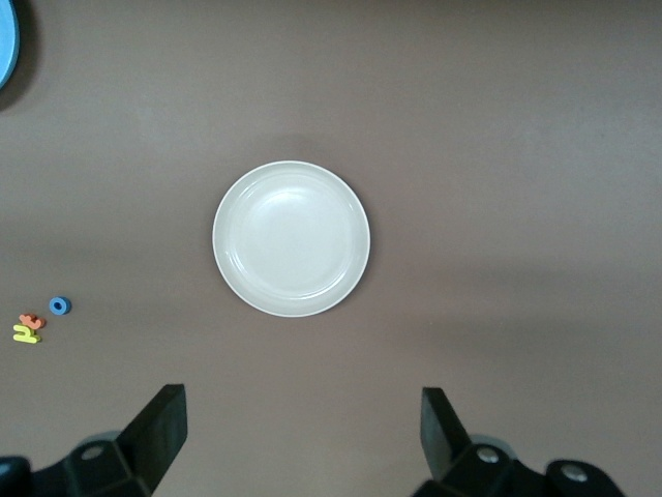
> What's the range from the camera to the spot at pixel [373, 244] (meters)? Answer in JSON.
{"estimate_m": 0.523}
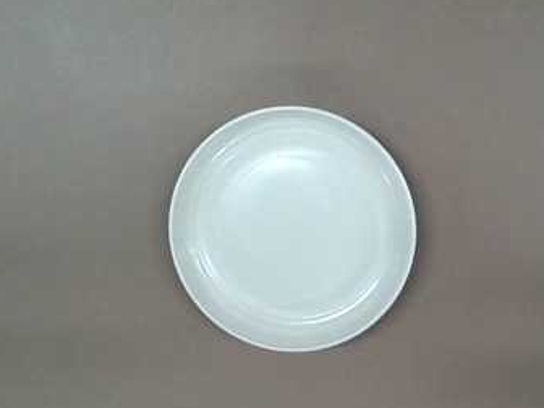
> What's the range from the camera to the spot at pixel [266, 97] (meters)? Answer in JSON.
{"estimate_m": 0.522}
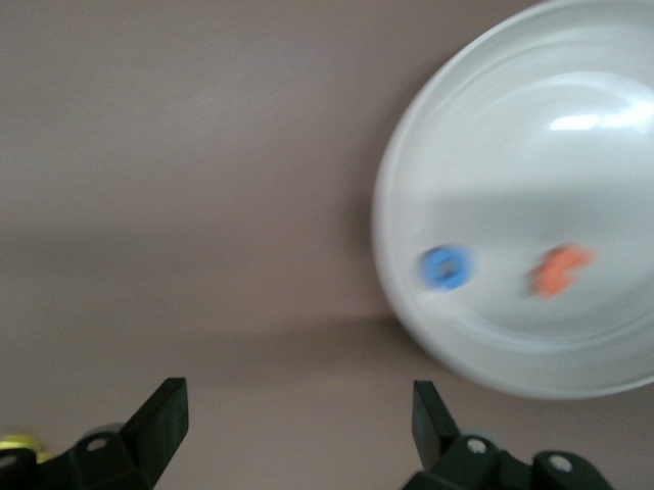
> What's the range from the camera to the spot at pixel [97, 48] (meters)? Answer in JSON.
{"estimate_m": 0.226}
